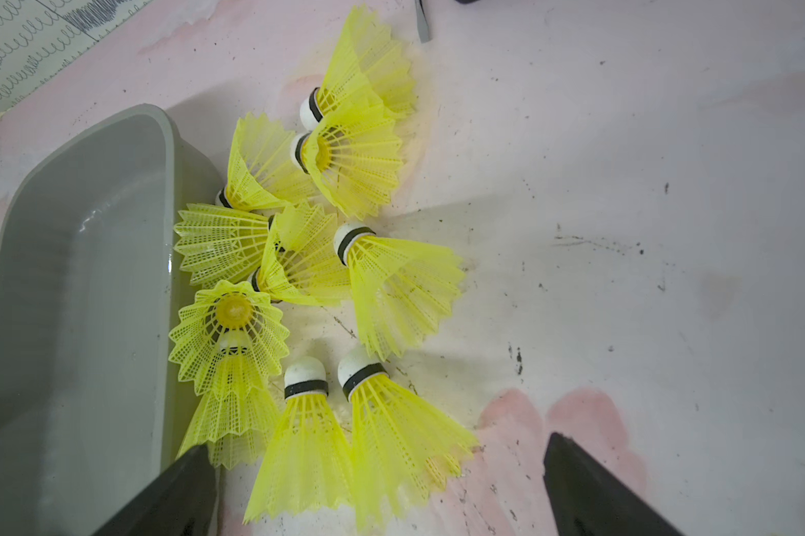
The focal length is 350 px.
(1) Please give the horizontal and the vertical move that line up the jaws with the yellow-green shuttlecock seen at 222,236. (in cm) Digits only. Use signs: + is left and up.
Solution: [10.2, 0.3]
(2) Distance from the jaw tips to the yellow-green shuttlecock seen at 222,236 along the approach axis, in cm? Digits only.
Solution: 14.5
